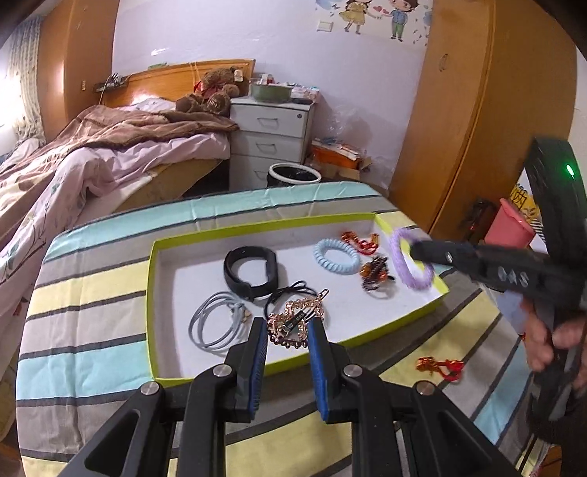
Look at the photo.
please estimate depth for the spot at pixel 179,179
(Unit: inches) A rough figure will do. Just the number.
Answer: 34
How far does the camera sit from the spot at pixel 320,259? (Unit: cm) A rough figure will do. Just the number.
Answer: 27
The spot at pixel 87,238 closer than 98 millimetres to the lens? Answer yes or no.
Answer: No.
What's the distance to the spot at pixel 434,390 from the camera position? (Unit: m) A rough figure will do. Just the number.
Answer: 0.06
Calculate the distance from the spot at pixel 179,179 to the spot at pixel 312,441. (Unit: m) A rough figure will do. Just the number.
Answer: 0.97
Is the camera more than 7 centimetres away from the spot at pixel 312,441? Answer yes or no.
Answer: Yes.
